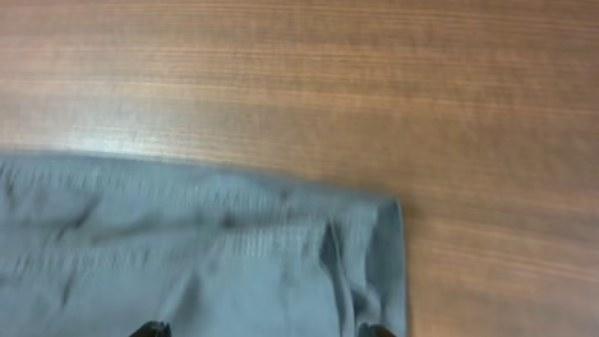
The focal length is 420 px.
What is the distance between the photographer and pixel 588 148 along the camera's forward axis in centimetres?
21.6

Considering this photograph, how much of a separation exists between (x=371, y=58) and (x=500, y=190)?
10.0 cm

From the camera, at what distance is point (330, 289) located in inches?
8.79

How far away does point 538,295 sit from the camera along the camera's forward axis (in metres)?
0.21

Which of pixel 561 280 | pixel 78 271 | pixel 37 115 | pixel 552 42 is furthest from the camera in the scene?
pixel 37 115

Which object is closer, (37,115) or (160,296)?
(160,296)

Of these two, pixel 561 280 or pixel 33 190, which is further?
pixel 33 190

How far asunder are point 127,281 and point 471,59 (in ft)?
0.78

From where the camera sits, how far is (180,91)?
0.865 feet

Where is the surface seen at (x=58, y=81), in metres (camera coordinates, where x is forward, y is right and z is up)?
(0.283, -0.172, 0.063)

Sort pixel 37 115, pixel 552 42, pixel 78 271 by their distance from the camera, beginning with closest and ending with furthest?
1. pixel 552 42
2. pixel 78 271
3. pixel 37 115

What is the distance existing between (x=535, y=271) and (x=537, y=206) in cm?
3.2

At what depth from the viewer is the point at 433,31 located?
24.2cm

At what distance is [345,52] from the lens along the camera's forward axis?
24.9cm

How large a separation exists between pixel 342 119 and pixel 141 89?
0.442 ft

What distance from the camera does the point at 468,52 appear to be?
0.24m

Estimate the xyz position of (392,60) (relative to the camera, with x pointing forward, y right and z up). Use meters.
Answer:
(0.243, 0.052, 0.061)

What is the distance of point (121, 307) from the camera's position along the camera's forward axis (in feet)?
0.79

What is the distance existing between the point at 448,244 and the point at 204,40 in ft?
0.62

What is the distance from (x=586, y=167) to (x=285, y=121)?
15.5cm

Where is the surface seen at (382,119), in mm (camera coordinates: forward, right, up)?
(237, 45, 27)

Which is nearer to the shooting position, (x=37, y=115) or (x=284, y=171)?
(x=284, y=171)

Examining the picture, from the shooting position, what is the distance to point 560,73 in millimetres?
226
